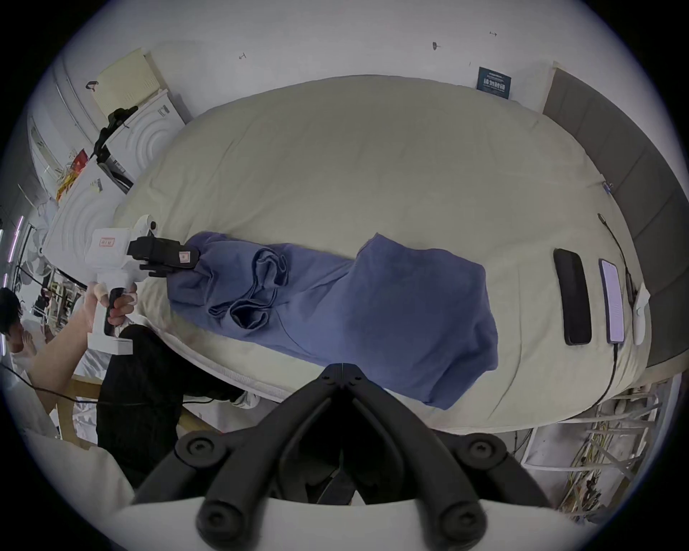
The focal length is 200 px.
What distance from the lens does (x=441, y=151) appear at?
1.010 feet

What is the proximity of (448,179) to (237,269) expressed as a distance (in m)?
0.34

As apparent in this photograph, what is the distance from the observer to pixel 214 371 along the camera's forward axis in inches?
10.11

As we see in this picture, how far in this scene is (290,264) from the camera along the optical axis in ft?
0.82

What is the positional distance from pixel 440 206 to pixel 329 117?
0.38 m

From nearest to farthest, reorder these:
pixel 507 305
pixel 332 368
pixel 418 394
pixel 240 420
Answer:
pixel 332 368, pixel 418 394, pixel 507 305, pixel 240 420

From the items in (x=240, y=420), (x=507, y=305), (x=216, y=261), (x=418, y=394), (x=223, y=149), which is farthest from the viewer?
(x=240, y=420)

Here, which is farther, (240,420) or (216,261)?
(240,420)

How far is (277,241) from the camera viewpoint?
0.28m

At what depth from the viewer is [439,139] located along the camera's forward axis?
1.064 feet

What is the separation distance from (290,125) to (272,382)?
1.849ft

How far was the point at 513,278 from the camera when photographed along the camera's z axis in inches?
8.19

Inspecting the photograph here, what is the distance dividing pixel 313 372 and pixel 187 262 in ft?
0.76

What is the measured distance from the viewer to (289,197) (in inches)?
12.11

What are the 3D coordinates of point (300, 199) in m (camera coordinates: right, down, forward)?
(-0.070, -0.121, 0.302)

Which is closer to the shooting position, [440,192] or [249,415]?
[440,192]

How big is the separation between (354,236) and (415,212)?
0.306ft

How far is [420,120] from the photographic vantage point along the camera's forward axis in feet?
1.20

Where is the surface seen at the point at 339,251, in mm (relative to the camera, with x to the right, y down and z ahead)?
(-6, -31, 257)

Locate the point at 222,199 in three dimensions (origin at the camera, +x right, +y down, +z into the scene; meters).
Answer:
(-0.242, -0.152, 0.339)

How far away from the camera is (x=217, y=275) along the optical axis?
0.24 meters

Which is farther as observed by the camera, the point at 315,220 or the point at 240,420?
the point at 240,420

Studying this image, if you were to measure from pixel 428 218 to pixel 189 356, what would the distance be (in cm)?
44.4
